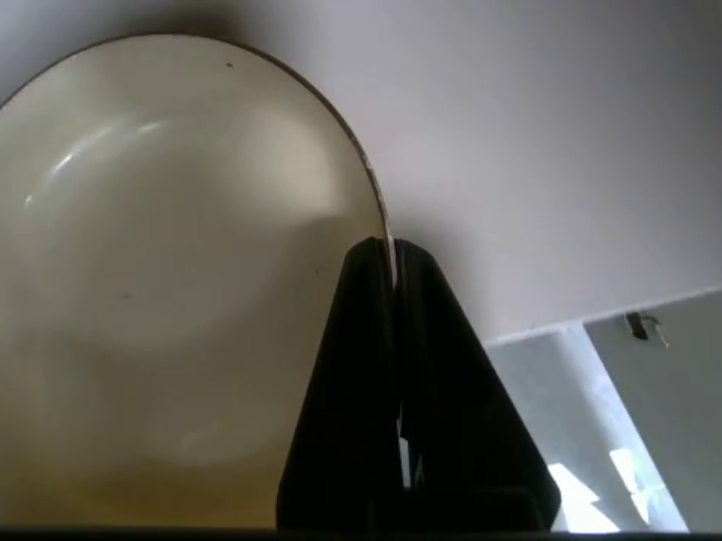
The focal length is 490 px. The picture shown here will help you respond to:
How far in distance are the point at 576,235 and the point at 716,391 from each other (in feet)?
0.783

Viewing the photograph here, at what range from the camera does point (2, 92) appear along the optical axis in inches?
6.57

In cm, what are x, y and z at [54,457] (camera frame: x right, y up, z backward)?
(-9.0, -5.5, -14.3)

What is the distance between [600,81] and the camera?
0.460 feet

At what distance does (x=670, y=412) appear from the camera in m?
0.379

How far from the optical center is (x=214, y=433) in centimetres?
15.0

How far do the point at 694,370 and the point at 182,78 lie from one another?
33.5 cm

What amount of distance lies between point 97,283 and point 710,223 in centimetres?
18.1

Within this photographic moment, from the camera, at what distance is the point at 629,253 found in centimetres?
13.5

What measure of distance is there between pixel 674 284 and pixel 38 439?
185 mm

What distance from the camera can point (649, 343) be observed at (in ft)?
1.162

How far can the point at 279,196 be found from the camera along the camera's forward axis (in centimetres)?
15.0

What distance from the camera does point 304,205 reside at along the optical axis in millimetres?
148

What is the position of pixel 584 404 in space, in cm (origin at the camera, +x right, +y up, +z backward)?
(22.6, -13.7, -50.6)

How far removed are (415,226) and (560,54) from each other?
64mm

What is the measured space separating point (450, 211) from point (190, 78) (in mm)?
84

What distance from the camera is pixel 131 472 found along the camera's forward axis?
0.145 metres

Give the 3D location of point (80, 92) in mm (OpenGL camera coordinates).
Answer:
(-83, 53, -143)
